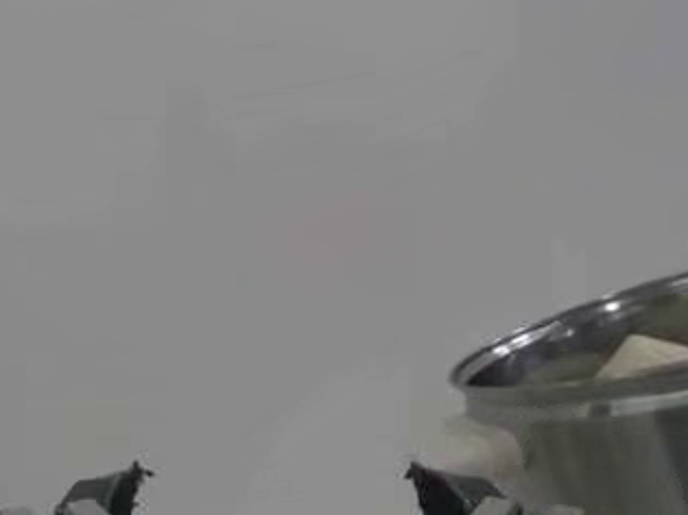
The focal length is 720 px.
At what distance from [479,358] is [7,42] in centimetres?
50.5

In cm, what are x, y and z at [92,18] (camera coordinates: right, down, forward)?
(-23.4, -22.2, 65.7)

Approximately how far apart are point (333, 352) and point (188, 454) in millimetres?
169

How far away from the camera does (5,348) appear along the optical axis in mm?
631

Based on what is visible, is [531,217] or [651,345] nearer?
[651,345]

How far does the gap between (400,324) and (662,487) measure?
0.396 meters

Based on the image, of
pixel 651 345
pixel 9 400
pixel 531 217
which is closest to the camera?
pixel 651 345

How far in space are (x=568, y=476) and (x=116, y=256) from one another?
45.6 centimetres

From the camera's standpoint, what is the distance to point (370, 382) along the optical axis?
69.2cm

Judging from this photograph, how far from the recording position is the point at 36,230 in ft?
2.100

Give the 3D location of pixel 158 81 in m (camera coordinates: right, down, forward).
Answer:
(-0.174, -0.163, 0.665)

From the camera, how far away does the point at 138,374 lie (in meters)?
0.653

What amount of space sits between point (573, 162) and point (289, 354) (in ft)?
1.072

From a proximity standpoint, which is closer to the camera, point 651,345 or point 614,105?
point 651,345

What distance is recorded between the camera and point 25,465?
2.071 feet

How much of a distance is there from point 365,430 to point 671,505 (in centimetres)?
40.2

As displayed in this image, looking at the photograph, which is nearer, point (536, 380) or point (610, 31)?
point (536, 380)

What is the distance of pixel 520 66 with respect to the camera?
0.725 meters

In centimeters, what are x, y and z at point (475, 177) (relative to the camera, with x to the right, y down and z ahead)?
(12.0, -7.4, 71.4)

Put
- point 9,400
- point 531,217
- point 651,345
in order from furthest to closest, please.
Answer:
point 531,217 → point 9,400 → point 651,345

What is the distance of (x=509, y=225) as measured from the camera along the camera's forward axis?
718mm

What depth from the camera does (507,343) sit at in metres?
0.506

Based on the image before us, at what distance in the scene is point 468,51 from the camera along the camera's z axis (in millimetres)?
717
